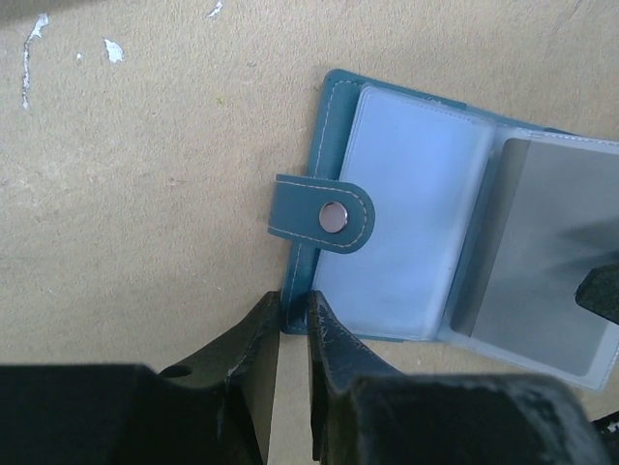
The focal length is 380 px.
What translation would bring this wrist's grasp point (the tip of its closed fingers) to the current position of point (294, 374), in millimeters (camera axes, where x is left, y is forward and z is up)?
(1, 19, -37)

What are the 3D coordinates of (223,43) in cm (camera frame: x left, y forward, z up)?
(3.2, 13.0, 6.7)

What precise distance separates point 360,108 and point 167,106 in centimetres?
6.8

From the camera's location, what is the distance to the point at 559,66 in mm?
159

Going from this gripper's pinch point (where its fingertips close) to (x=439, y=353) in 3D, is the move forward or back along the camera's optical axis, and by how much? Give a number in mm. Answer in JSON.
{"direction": "forward", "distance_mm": 33}

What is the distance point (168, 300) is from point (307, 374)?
69 mm

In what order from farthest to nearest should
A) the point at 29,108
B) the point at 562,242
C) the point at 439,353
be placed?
the point at 439,353, the point at 562,242, the point at 29,108

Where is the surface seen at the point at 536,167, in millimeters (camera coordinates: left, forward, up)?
(-87, 146, 27)

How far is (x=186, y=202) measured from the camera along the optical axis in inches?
5.52

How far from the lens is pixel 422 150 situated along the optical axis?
14.2cm

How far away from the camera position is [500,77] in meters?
0.154

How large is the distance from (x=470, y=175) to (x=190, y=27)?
118mm

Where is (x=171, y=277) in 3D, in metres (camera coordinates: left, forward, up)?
(0.055, 0.146, -0.016)

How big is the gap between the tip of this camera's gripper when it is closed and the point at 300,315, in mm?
8

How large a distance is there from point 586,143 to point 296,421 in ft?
0.545

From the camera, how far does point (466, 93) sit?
0.153m

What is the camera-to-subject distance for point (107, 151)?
0.131 metres

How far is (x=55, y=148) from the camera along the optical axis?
0.127 meters

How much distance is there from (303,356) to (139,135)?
0.362ft

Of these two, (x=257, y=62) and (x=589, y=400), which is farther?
(x=589, y=400)

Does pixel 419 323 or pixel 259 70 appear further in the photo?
pixel 419 323

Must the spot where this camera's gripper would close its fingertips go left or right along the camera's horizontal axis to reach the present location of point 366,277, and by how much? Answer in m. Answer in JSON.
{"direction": "right", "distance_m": 0.029}

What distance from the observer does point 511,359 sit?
0.158 m

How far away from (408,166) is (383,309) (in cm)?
5.9

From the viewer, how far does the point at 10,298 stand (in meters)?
0.135

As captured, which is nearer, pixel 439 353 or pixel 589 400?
pixel 439 353

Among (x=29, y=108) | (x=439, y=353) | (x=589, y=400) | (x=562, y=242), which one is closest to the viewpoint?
(x=29, y=108)
